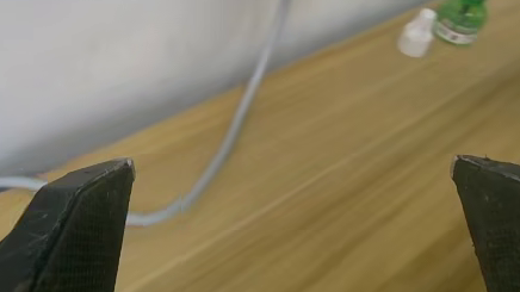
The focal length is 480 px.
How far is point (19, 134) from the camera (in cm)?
30.8
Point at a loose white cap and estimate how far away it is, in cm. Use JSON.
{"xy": [418, 32], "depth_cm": 40.3}
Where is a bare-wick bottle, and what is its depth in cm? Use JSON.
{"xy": [464, 16], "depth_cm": 41.9}
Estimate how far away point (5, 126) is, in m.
0.298
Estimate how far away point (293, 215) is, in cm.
29.4
